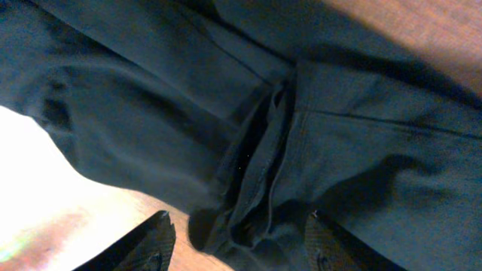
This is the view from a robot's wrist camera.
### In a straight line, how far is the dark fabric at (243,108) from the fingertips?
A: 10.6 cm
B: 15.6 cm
A: 10.6 cm

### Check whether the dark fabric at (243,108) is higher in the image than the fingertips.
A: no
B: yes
B: yes

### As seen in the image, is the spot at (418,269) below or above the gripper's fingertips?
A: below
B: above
A: below

